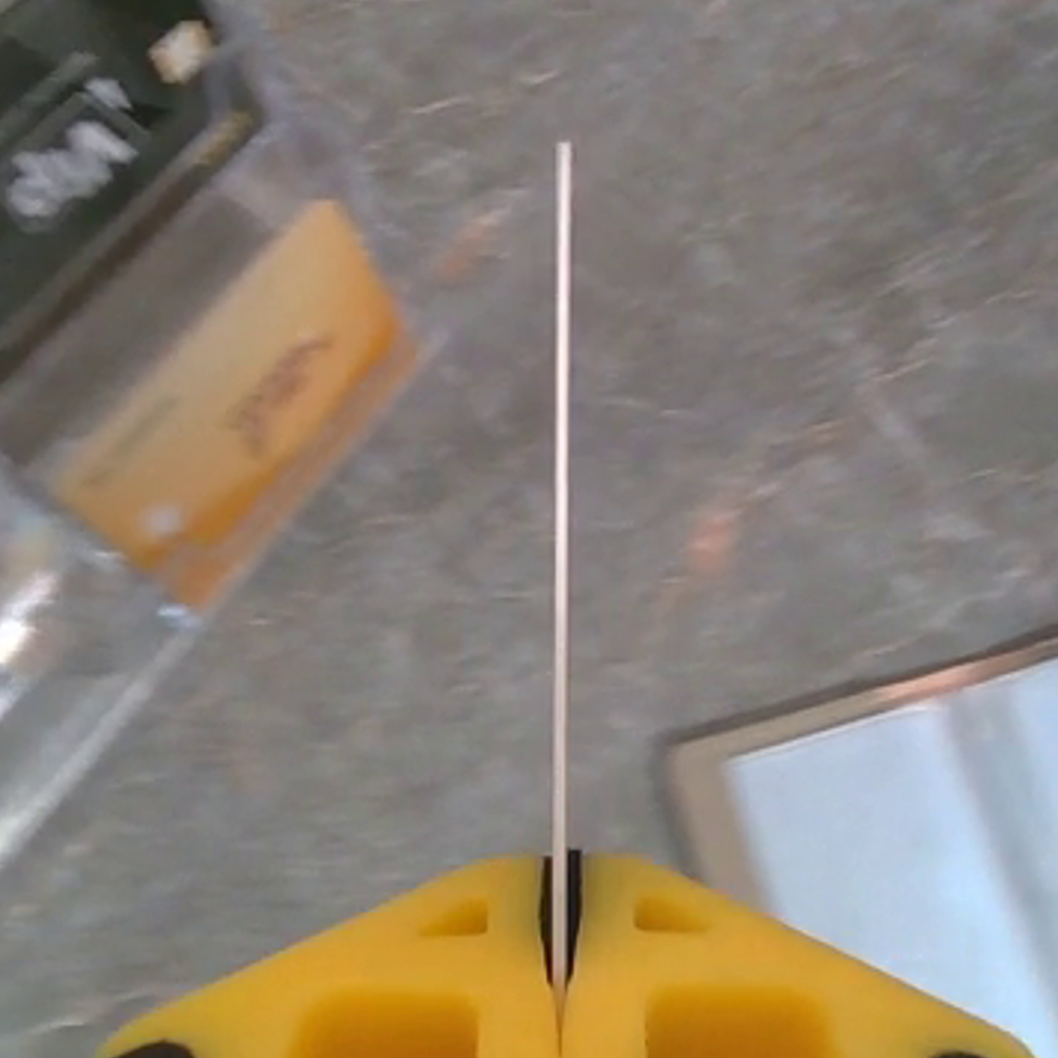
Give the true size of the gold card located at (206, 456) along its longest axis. 8.5 centimetres.
